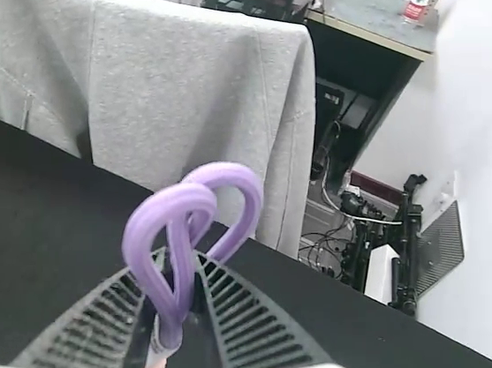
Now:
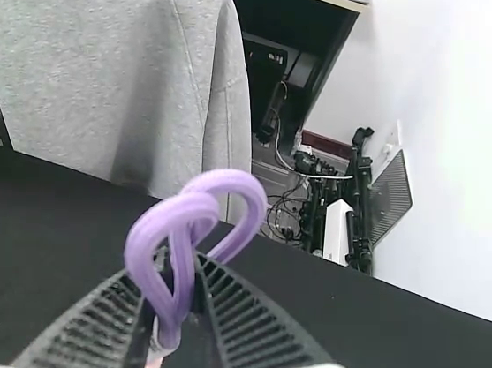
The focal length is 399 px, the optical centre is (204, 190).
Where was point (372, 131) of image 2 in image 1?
[425, 179]
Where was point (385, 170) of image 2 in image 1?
[437, 220]
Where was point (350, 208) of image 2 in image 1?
[396, 255]
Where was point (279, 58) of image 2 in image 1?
[335, 98]
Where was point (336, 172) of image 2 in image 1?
[383, 216]
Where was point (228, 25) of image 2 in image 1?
[304, 61]
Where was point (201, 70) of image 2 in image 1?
[274, 100]
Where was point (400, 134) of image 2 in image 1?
[456, 185]
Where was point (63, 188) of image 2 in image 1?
[136, 197]
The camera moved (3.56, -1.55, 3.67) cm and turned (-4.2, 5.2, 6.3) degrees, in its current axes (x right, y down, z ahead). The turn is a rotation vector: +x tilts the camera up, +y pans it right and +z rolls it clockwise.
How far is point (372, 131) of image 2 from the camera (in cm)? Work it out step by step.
Same point in image 1: (425, 179)
Lens distortion: small
Without the rotation = (425, 179) rotated by (4.2, -5.2, -6.3) degrees = (377, 129)
Shift in x = 377 − 372 = 5 px, too small to triangulate
Estimated depth ≈ 167.5 cm
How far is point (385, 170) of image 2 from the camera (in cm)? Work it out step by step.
Same point in image 1: (437, 220)
Lens distortion: small
Without the rotation = (437, 220) rotated by (4.2, -5.2, -6.3) degrees = (391, 167)
Shift in x = 391 − 385 = 6 px, too small to triangulate
Estimated depth ≈ 142.5 cm
